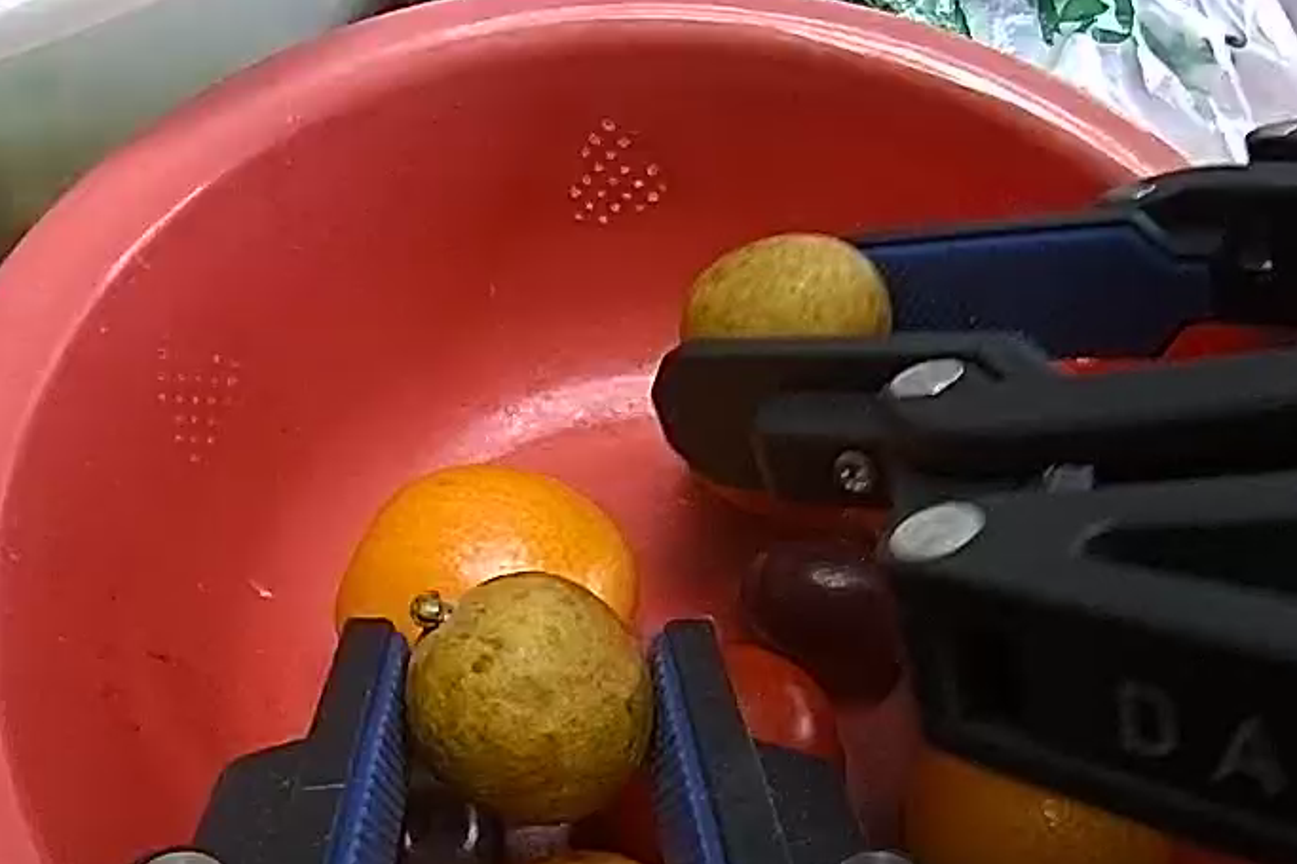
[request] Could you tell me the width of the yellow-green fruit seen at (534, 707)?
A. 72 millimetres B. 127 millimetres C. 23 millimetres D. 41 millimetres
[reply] C
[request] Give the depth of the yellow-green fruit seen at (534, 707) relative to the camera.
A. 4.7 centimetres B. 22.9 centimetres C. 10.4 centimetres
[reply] C
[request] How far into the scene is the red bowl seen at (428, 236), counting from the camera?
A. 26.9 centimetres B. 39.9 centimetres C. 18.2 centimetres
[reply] C
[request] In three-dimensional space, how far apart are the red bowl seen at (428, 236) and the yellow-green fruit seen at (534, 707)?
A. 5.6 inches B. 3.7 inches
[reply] B
